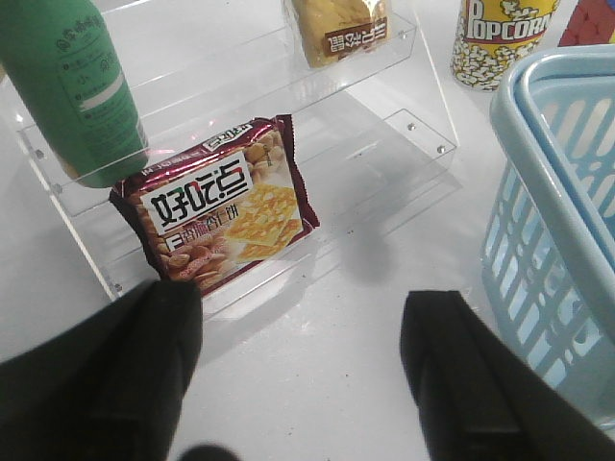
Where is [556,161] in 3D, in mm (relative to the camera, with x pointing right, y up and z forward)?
(130, 25, 249)

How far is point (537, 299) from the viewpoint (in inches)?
12.29

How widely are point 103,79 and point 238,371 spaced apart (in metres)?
0.234

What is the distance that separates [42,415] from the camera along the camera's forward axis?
0.066 metres

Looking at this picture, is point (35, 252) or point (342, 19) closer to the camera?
point (342, 19)

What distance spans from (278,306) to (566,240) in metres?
0.242

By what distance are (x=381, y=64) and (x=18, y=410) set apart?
43.2cm

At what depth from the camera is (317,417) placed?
1.143 feet

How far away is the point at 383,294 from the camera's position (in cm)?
41.1

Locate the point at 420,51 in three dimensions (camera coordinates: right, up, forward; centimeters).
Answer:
(15.3, 21.6, 64.7)

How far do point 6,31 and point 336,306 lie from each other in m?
0.301

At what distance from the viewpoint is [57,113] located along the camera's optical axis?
11.87 inches

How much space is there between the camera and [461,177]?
498mm

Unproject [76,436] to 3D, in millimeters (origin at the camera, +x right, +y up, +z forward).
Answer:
(-35, -34, 71)

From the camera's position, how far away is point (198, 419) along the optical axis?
13.74 inches

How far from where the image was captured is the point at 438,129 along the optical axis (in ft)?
1.791

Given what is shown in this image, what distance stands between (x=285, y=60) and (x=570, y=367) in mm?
493

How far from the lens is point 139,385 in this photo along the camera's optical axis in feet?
0.261

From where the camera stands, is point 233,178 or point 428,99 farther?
point 428,99

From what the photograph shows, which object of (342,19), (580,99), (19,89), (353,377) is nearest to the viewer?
(19,89)

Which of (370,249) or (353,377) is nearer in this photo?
(353,377)

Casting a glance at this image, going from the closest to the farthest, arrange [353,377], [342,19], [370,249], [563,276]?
[563,276], [353,377], [342,19], [370,249]
